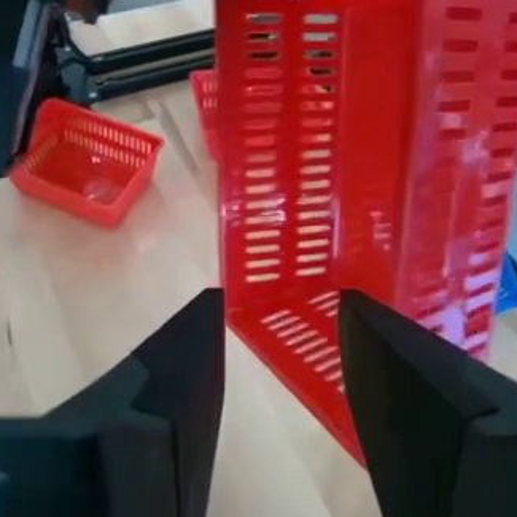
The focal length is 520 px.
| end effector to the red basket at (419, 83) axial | 6.0 centimetres |
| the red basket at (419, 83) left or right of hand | Right |
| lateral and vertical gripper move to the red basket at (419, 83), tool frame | Right 4.5 centimetres, then up 4.4 centimetres |
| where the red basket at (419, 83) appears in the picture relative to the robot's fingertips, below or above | Above |
